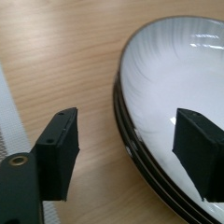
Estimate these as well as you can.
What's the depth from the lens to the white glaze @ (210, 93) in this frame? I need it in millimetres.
190 mm
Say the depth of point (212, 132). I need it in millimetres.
77 mm
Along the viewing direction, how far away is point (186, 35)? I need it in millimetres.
192 mm
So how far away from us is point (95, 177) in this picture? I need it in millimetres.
132 mm
